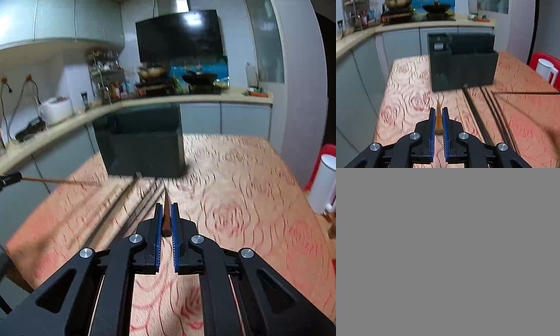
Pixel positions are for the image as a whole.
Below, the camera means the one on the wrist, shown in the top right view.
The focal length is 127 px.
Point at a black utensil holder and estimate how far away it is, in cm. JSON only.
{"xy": [461, 66], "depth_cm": 34.6}
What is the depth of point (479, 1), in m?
1.345
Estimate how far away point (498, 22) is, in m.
1.027
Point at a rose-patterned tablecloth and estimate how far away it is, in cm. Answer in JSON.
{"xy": [539, 121], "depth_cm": 25.0}
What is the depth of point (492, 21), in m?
1.119
